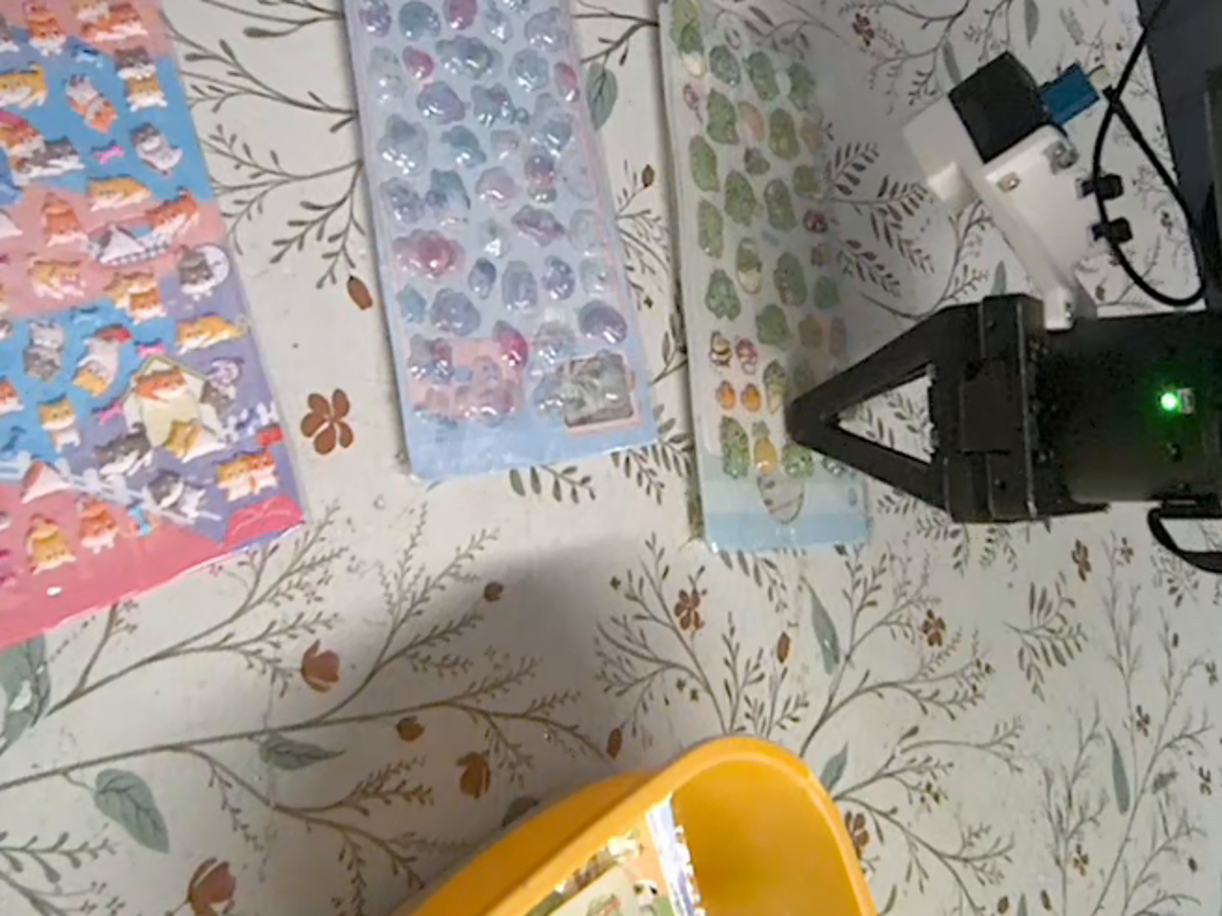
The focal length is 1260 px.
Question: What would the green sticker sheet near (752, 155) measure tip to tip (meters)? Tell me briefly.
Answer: The overall length of the green sticker sheet near (752, 155) works out to 0.196 meters.

